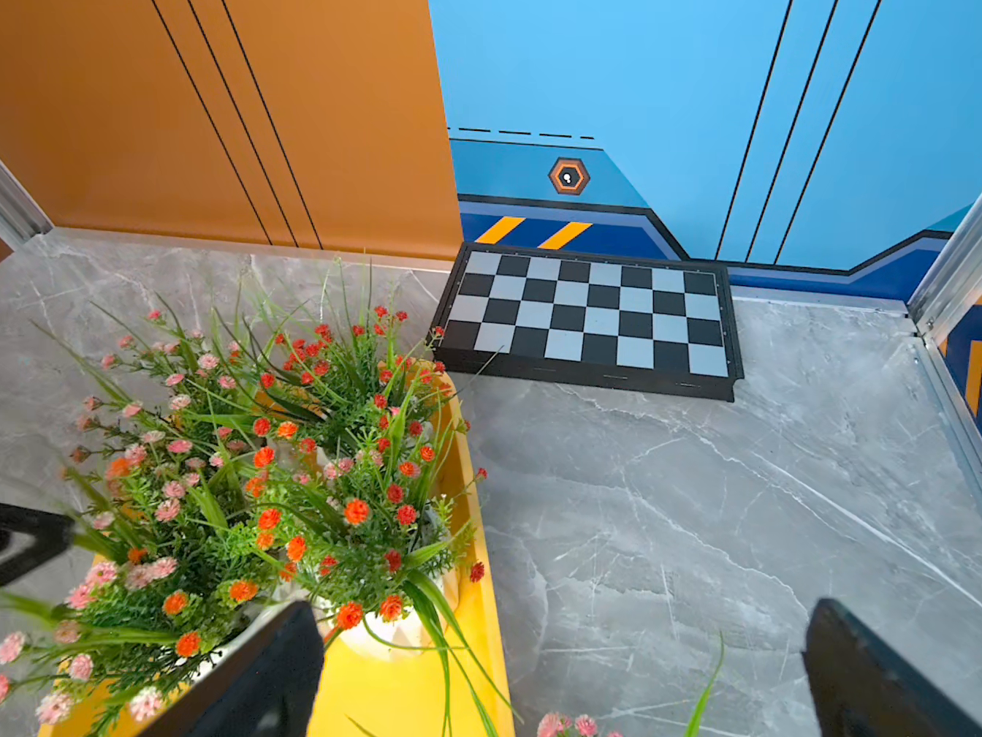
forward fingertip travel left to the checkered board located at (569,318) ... 42 cm
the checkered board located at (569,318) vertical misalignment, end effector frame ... 12 cm down
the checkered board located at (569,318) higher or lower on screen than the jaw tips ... higher
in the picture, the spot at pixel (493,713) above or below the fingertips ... below
